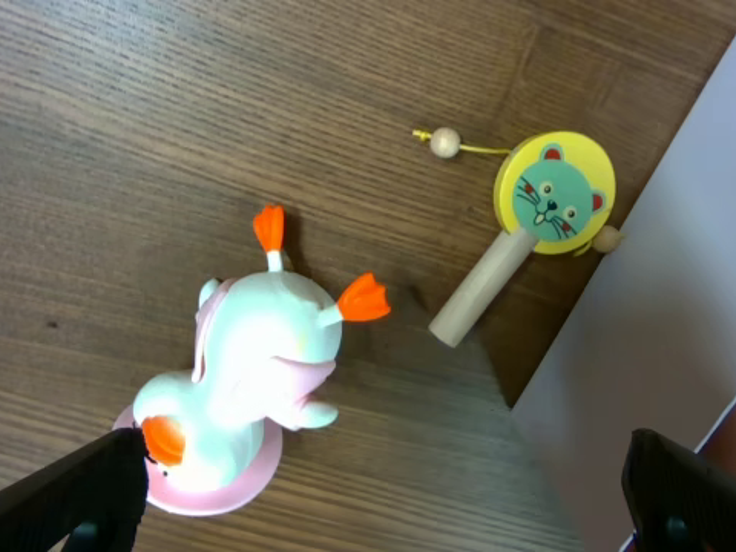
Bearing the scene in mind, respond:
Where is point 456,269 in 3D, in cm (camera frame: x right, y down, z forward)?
(3.9, -0.3, 21.8)

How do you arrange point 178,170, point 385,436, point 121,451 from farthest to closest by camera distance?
1. point 385,436
2. point 178,170
3. point 121,451

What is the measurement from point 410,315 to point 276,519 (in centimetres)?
13.4

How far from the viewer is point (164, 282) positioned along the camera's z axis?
0.214 meters

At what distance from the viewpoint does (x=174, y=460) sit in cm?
18.5

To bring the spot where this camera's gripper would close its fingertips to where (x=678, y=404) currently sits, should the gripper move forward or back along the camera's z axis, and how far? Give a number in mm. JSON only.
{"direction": "forward", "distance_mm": 59}

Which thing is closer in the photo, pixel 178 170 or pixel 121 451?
pixel 121 451

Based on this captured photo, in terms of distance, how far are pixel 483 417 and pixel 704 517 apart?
18.0cm

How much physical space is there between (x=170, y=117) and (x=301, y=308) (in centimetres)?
8.9

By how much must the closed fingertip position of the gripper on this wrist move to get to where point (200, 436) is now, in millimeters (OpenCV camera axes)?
(-65, 25, 91)

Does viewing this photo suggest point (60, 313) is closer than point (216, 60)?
No

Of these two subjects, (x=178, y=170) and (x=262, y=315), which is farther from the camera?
(x=178, y=170)

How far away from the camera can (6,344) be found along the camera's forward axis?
220mm

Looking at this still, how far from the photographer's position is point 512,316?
228 mm

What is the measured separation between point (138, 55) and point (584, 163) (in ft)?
0.572

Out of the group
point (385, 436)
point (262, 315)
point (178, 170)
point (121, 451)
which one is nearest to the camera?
point (121, 451)

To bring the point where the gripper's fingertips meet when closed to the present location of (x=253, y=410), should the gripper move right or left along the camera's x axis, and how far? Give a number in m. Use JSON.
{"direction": "left", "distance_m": 0.045}

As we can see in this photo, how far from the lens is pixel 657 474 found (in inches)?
3.23

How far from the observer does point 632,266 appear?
0.197m

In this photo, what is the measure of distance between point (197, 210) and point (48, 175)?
0.057m

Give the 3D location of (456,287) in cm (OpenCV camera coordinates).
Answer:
(4.0, 0.5, 22.1)

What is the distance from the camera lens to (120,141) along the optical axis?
7.62 inches

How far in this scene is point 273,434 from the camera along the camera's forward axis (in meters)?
0.217

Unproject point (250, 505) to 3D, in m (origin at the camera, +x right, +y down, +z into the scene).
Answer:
(-0.060, 0.118, 0.258)

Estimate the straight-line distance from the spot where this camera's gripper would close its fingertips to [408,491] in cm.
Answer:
18.4

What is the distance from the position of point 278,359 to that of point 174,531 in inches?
5.95

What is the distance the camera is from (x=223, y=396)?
18.5cm
